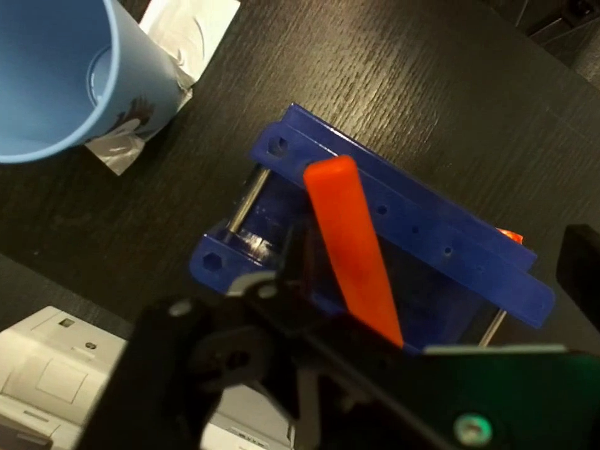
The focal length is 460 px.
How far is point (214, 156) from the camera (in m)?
0.31
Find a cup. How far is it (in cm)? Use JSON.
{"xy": [69, 75], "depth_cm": 26.7}
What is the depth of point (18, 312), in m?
1.25
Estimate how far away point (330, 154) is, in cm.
23.7
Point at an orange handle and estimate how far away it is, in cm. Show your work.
Location: (332, 182)
Endpoints: (330, 263), (379, 249)
Size in the image = √((379 - 330)² + (263 - 249)²) = 51 px
True size ≈ 1.8 cm
Distance from the camera = focal length × true size / size in the image = 460 × 1.8 / 51 = 16.2 cm
